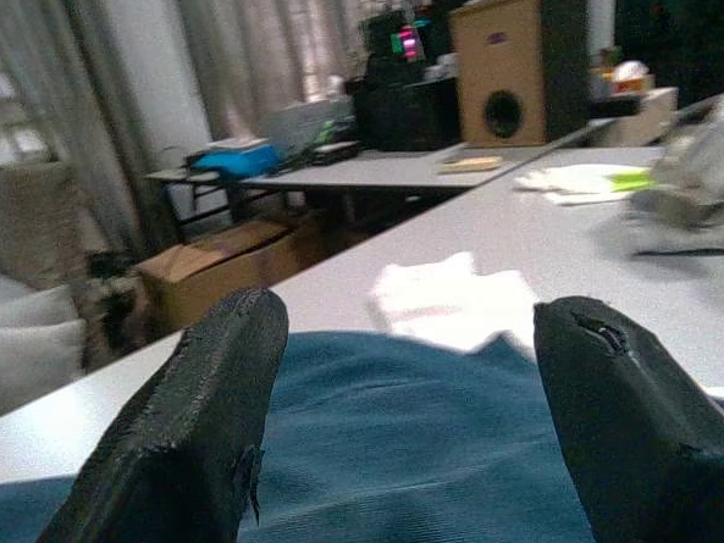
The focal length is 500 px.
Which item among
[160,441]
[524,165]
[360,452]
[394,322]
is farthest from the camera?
[524,165]

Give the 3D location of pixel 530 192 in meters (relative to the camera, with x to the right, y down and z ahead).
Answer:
(0.286, -0.135, 0.836)

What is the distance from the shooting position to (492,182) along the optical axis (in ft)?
3.080

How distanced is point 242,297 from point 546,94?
47.70 inches

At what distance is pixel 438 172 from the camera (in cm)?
108.2

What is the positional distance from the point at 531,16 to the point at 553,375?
119.5 centimetres

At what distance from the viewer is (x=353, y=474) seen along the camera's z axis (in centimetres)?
14.6

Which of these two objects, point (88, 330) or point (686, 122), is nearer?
point (686, 122)

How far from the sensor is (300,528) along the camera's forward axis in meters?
0.123

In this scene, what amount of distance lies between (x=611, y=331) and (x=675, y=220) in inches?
20.78

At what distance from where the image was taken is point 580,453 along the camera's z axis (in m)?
0.080

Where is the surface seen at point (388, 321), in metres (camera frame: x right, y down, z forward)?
(0.024, 0.047, 0.462)

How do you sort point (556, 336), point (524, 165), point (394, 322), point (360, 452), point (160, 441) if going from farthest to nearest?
point (524, 165), point (394, 322), point (360, 452), point (556, 336), point (160, 441)

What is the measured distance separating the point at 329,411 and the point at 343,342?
51mm

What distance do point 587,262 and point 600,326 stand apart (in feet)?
1.619

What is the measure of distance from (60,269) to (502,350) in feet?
3.656

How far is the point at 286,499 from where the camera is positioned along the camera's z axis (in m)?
0.136

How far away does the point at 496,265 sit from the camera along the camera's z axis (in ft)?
1.847

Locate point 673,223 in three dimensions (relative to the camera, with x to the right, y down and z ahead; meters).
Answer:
(0.328, -0.050, 0.513)

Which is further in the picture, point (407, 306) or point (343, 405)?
point (407, 306)

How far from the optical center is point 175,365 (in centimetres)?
7.1

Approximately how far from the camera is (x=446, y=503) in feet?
0.430

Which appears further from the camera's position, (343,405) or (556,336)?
(343,405)
